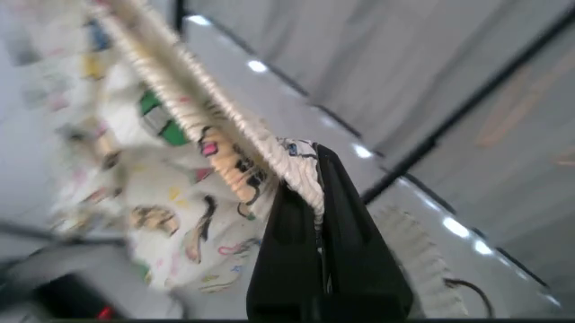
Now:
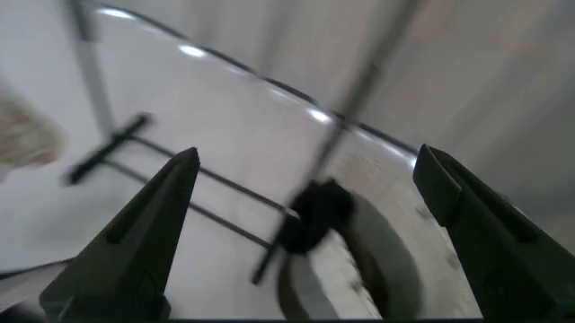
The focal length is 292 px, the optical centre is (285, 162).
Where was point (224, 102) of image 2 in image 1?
[276, 120]
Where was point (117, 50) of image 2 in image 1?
[193, 53]
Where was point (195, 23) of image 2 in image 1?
[267, 42]
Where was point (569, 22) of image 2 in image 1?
out of view
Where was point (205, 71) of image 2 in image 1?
[265, 87]
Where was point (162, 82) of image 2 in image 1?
[225, 90]
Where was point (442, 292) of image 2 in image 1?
out of view
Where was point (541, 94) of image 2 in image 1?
out of view
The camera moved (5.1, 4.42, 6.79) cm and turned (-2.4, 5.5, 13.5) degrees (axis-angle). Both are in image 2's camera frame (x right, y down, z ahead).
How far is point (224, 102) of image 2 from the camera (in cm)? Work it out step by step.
In image 1: (276, 120)
Lens distortion: small
Without the rotation = (276, 120) rotated by (2.4, -5.5, -13.5) degrees = (237, 114)
Disparity in x = 237 - 224 = 13 px
Pixels from centre = 237 - 285 = -48 px
Depth = (focal length · move right - pixels from centre · move ahead) / disparity = (292 · 5.1 - (-48) · 6.79) / 13 = (1489.2 - (-325.92)) / 13 = 1815.12 / 13 = 139.6 cm
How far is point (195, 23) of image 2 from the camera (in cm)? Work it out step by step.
In image 1: (267, 42)
Lens distortion: small
Without the rotation = (267, 42) rotated by (2.4, -5.5, -13.5) degrees = (208, 37)
Disparity in y = 37 - 23 = 14 px
Pixels from centre = 37 - 162 = -125 px
Depth = (focal length · move down - pixels from centre · move ahead) / disparity = (292 · 4.42 - (-125) · 6.79) / 14 = (1290.64 - (-848.75)) / 14 = 2139.39 / 14 = 152.8 cm
